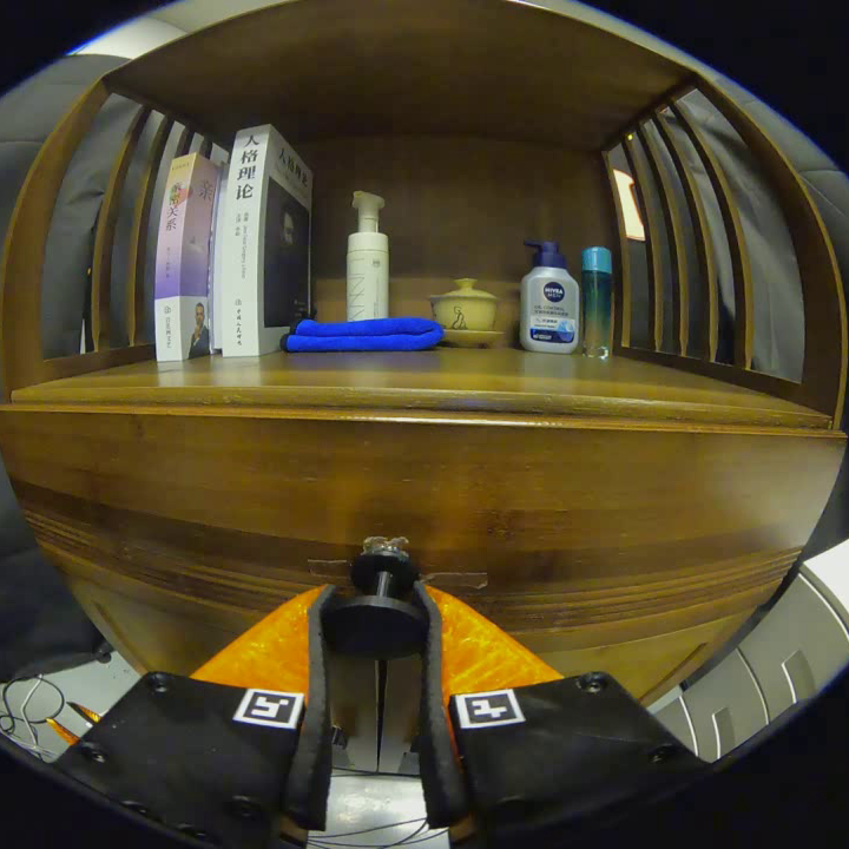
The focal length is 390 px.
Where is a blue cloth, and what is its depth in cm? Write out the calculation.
Pixel: (381, 334)
Endpoints: (285, 336), (441, 332)
Apparent size = √((441 − 285)² + (336 − 332)²) = 156 px
Actual size ≈ 13.5 cm
Depth = focal length × actual size / apparent size = 390 × 13.5 / 156 = 33.8 cm
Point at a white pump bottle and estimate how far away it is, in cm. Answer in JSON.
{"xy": [366, 243], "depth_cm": 34.4}
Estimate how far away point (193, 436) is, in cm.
14.1
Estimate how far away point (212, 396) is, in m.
0.142
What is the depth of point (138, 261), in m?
0.281
